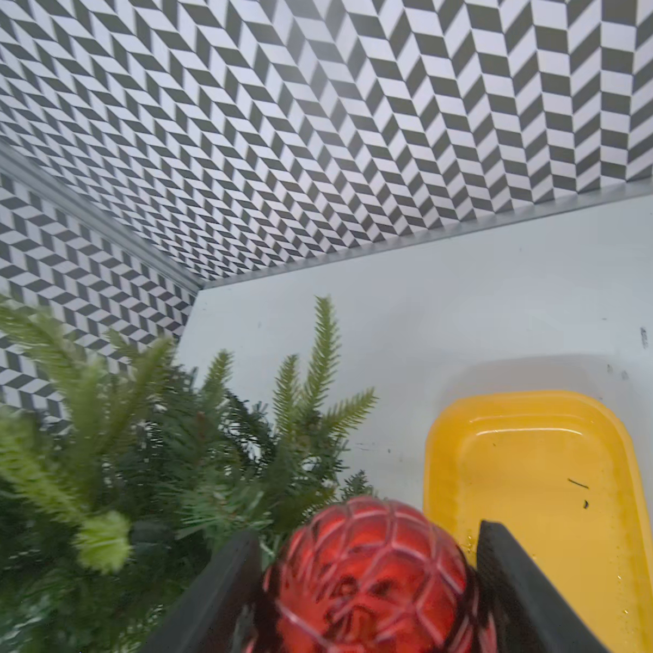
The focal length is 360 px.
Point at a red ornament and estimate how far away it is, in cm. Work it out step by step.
Position in the image: (362, 577)
Edge pixels: (265, 574), (478, 574)
Size in the image = 478 - 265 = 213 px
Actual size ≈ 4.4 cm
Distance = focal length × actual size / size in the image = 360 × 4.4 / 213 = 7.4 cm
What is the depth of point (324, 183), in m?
0.501
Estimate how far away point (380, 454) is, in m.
0.429
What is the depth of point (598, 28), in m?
0.294
